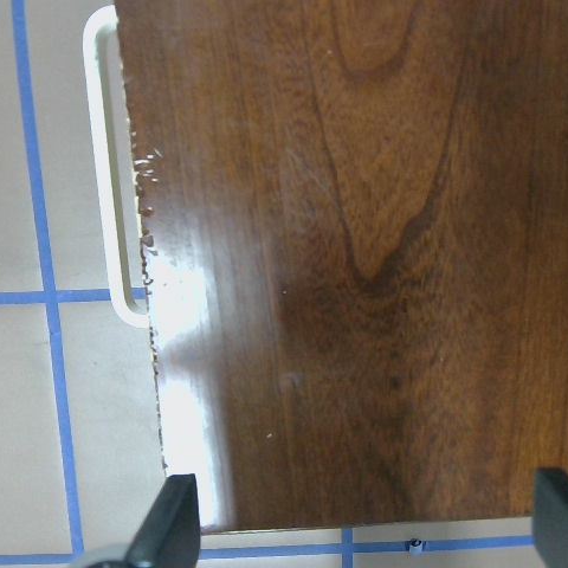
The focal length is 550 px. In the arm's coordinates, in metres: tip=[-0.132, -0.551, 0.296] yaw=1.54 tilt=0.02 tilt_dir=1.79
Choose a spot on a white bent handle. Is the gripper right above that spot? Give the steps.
White bent handle: at (101, 24)
Spot straight below the gripper: (343, 389)
Offset right in the image ~ -0.118 m
Offset up in the image ~ 0.179 m
Image right, in the arm's axes = (cos(yaw), sin(yaw)) = (cos(1.54), sin(1.54)) = (0.031, 1.000)
Image up, in the arm's axes = (-sin(yaw), cos(yaw)) = (-1.000, 0.031)
Move = offset right * image right + offset up * image up = -0.118 * (0.031, 1.000) + 0.179 * (-1.000, 0.031) = (-0.183, -0.112) m
New position = tip + move = (-0.132, -0.551) + (-0.183, -0.112) = (-0.315, -0.663) m
Distance to move = sqrt((-0.183)**2 + (-0.112)**2) = 0.215 m
Lined up (within 0.02 m)? 0.215 >= 0.02, so no
